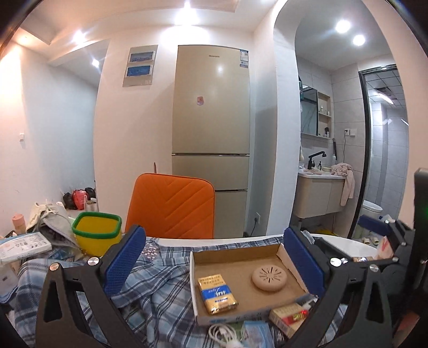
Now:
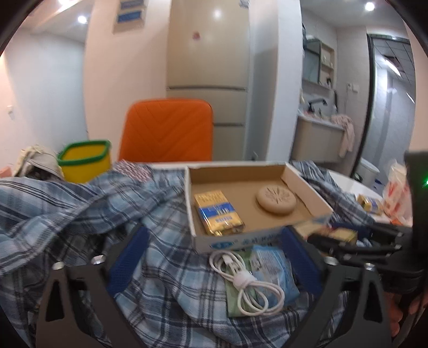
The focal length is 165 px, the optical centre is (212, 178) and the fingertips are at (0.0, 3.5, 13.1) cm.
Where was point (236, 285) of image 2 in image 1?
out of view
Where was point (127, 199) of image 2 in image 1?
[140, 278]
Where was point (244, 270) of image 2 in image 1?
[234, 339]
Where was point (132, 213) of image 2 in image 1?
[144, 291]
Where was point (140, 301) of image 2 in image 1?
out of view
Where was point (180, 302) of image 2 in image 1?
out of view
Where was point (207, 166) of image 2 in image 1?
[209, 249]
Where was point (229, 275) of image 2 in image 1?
[223, 342]
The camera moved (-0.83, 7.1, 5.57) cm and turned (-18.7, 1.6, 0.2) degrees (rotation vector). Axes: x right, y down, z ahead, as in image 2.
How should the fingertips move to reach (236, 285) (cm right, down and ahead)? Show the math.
Match in image 1: out of view, so can't triangulate
Estimated depth ≈ 14.8 cm
Right of the camera ≈ 2.6 cm
Down from the camera ≈ 11.5 cm
Offset = (right, down, depth) − fingertips = (2.6, 11.5, 14.8) − (0.0, 3.5, 13.1) = (2.6, 8.0, 1.7) cm
Between the fingers? no
